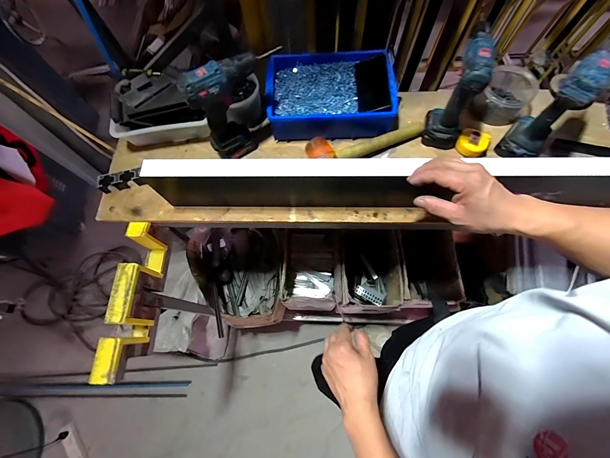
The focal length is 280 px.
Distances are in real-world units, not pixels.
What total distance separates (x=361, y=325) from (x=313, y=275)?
16.10 inches

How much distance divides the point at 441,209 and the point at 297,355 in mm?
1179

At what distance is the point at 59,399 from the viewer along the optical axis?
1347 millimetres

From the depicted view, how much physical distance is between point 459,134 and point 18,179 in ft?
5.46

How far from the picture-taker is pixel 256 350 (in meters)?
1.38

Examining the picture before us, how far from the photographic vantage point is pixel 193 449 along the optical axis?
1.24m

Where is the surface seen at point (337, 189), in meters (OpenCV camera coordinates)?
(0.069, -0.084, 0.601)

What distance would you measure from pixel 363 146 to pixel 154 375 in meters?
1.44

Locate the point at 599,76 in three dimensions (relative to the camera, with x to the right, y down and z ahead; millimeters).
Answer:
(470, -243, 447)

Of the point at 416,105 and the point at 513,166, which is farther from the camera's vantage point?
the point at 416,105

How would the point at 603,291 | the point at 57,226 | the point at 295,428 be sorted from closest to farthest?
the point at 603,291 → the point at 295,428 → the point at 57,226

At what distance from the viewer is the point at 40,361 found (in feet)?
4.62

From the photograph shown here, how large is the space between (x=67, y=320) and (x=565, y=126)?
7.076 ft

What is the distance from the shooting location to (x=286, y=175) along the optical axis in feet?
1.67

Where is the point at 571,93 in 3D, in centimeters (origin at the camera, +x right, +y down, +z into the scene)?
(44.8, -22.8, 47.1)

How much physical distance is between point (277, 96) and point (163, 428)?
1632mm

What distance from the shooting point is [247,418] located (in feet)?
4.30

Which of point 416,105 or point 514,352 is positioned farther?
point 416,105

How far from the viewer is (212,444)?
1.27m

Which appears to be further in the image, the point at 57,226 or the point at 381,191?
the point at 57,226

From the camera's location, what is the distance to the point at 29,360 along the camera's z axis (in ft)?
4.65

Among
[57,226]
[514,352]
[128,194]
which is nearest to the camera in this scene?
[514,352]

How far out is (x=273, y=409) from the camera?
51.52 inches
